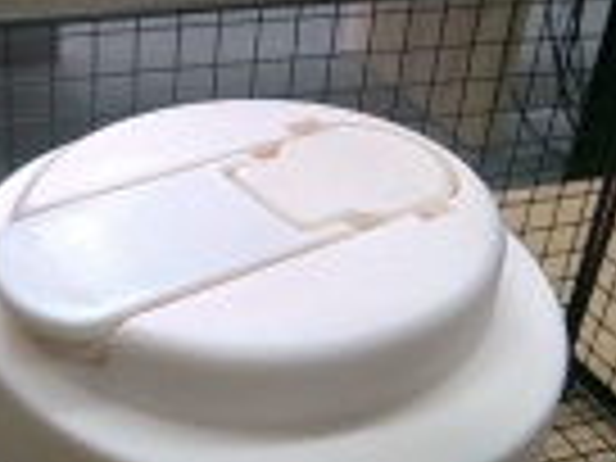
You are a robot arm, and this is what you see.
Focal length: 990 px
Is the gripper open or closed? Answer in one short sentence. No gripper can be seen in this photo, so I can't tell.
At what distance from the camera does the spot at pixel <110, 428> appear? Its depth is about 11.4 centimetres.
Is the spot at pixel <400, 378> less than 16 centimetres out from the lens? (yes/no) Yes.
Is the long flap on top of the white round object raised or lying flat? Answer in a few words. Lying flat
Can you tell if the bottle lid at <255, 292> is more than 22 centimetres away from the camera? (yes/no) No.
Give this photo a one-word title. Lid
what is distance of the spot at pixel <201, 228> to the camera Roughly 13.2 centimetres from the viewpoint.
